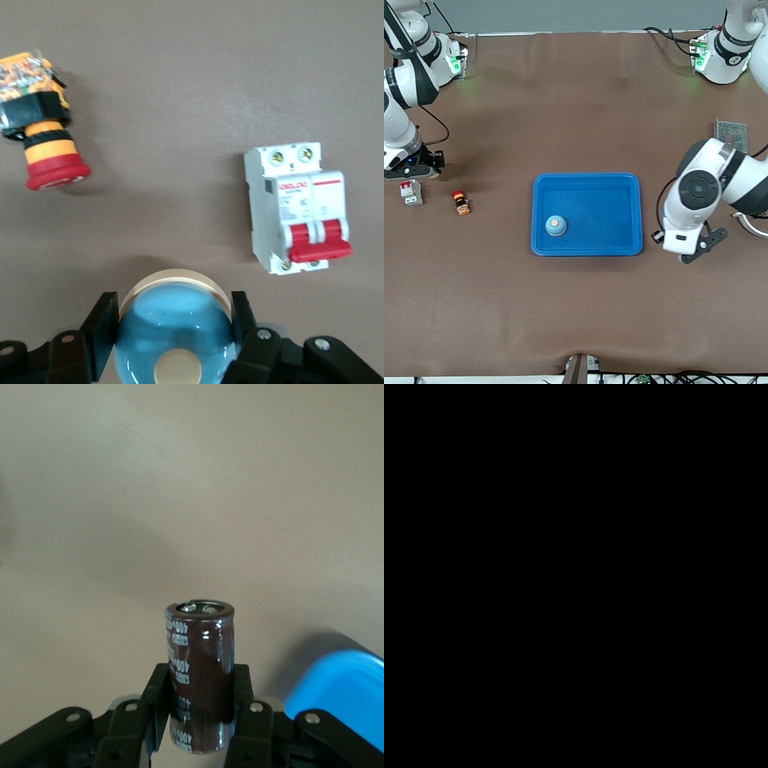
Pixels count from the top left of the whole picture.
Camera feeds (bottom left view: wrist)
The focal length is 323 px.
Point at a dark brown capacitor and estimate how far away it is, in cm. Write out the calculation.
Position in the image: (201, 673)
Edges: (170, 676), (233, 676)
Span in the image = 233 - 170 = 63 px
True span ~ 2.8 cm
Distance = focal length * true span / span in the image = 323 * 2.8 / 63 = 14.4 cm
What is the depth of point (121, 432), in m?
0.28
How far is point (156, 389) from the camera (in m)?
0.27
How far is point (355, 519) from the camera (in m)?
0.26
